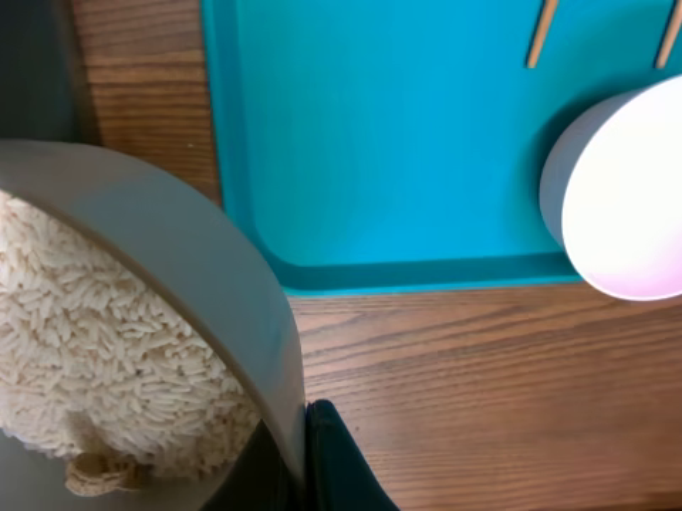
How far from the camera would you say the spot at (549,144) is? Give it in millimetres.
about 282 millimetres

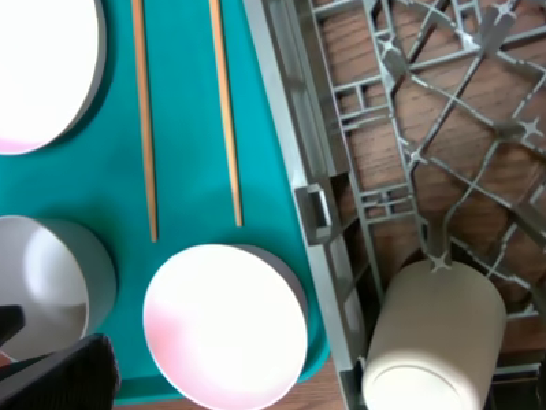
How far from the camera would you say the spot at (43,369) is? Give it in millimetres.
about 80 millimetres

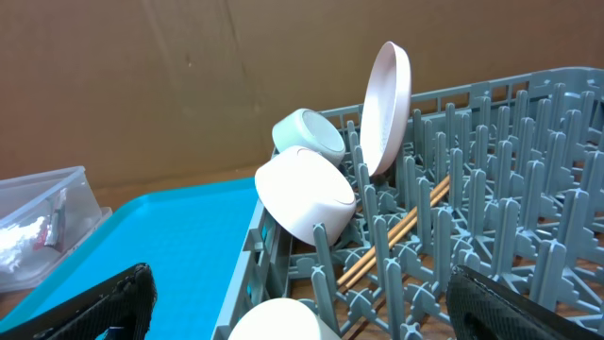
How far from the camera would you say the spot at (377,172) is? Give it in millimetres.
about 388 millimetres

